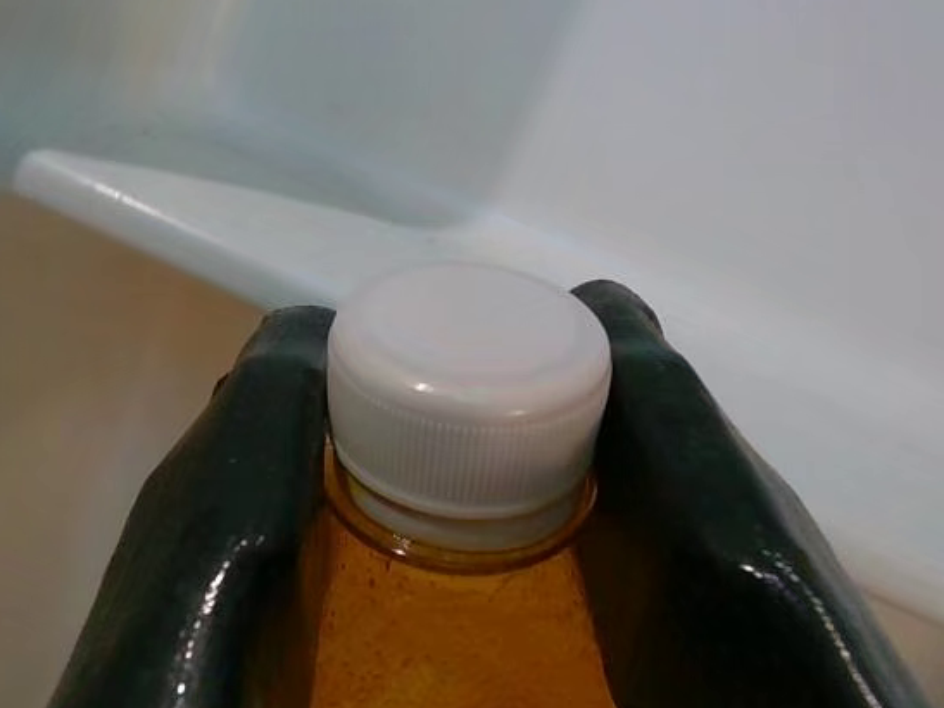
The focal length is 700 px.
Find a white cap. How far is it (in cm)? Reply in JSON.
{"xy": [468, 385], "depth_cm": 6.4}
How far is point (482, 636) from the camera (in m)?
0.071
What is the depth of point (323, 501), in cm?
6.8
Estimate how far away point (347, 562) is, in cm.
7.0
